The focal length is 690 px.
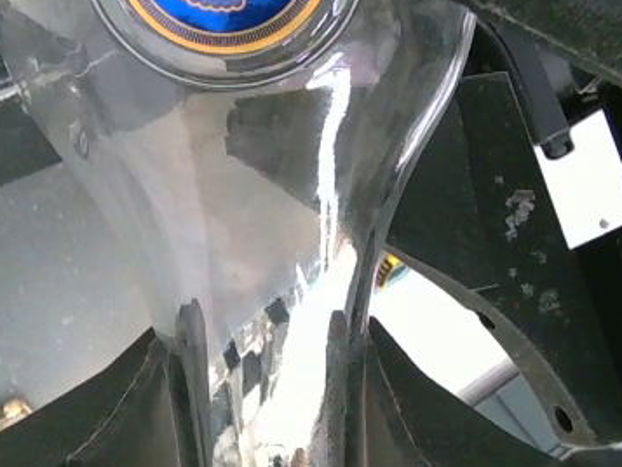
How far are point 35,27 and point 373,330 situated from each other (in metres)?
0.075

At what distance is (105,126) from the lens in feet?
0.330

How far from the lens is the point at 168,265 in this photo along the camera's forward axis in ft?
0.354

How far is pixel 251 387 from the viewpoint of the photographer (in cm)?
11.5

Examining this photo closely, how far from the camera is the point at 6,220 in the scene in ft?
1.183

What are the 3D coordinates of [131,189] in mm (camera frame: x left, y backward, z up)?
(28, -104, 7)

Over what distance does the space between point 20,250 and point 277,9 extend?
0.343 metres

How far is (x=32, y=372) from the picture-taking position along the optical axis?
514 mm

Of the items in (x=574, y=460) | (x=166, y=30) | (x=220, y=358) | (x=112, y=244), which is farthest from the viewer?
(x=112, y=244)

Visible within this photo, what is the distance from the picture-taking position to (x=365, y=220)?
0.111 metres

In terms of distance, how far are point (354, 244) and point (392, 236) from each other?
0.191 ft

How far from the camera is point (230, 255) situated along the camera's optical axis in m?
0.106

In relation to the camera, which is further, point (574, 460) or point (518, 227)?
point (518, 227)

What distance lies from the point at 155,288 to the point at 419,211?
0.263 ft

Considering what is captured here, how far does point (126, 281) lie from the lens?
49.5 cm

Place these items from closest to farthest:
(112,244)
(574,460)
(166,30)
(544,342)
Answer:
(574,460) → (166,30) → (544,342) → (112,244)

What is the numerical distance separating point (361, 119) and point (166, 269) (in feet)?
0.127

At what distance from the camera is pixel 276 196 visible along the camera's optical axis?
103mm

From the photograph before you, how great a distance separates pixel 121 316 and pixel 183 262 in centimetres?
44.9

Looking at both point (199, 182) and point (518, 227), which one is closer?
point (199, 182)

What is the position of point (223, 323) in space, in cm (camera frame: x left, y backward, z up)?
(1.4, -11.1, -1.5)

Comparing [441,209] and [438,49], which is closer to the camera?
[438,49]

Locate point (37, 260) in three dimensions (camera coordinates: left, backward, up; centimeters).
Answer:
(16.5, -40.8, -1.6)
